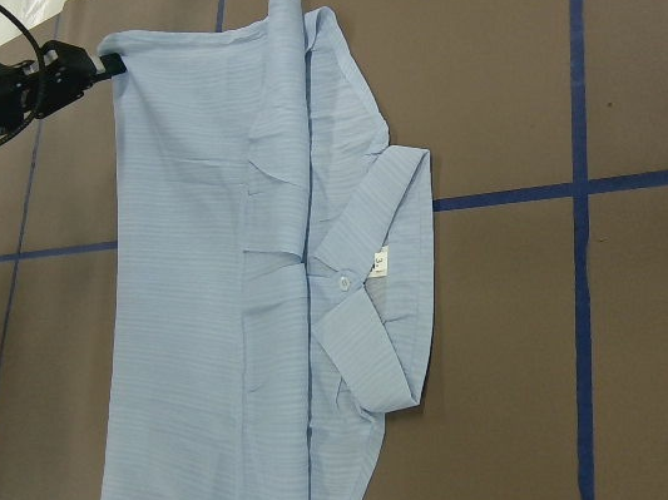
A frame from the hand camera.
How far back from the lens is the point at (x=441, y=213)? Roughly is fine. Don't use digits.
Forty-five centimetres.

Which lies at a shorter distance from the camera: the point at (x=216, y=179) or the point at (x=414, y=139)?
The point at (x=414, y=139).

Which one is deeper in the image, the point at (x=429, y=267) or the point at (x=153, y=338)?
The point at (x=153, y=338).

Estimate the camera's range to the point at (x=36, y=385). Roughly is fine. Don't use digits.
Seventy-five centimetres.

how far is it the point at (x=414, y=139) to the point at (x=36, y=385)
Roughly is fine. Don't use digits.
Fifty-nine centimetres.

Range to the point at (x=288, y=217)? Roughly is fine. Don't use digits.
Fifty-four centimetres.

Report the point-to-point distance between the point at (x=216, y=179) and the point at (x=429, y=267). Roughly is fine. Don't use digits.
Twenty-eight centimetres.

